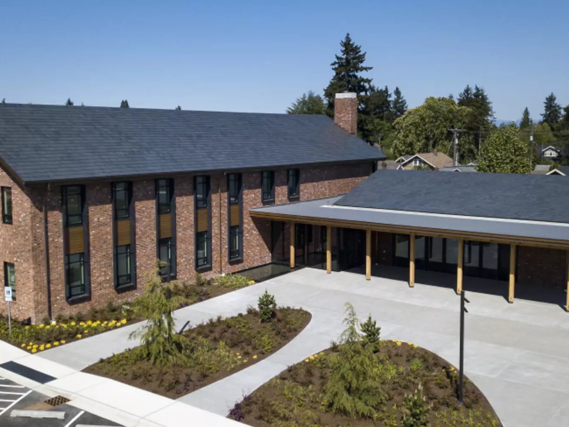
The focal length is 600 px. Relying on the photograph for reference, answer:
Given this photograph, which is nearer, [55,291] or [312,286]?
[55,291]

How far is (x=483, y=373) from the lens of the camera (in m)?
17.2

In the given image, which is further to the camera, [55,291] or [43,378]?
[55,291]

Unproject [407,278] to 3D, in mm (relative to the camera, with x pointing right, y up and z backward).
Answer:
(5872, -3115, -28852)

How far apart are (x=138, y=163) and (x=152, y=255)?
12.8 feet

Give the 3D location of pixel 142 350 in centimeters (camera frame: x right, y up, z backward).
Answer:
(-425, -409, -1788)

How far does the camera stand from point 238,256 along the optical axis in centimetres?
2988

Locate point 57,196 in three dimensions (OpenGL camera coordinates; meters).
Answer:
(-8.35, 0.62, -21.85)

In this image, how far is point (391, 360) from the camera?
18045 millimetres

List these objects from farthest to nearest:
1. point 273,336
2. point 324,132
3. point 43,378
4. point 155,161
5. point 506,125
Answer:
point 506,125
point 324,132
point 155,161
point 273,336
point 43,378

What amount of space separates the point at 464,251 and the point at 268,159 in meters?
10.8

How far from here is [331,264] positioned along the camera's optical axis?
30.4 m

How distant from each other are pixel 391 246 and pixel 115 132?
590 inches

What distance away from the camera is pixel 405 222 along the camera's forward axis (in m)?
26.4

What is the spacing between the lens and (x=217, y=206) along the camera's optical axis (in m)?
28.5

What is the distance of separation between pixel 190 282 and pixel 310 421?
1399 centimetres

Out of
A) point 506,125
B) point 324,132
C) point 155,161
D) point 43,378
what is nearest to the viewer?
point 43,378

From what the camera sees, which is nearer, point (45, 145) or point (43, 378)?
point (43, 378)

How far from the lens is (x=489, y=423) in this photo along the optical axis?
1415cm

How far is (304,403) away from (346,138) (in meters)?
26.5

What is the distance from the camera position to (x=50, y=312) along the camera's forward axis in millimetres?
21744

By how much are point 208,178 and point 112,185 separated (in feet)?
18.1

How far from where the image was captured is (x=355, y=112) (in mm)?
40731
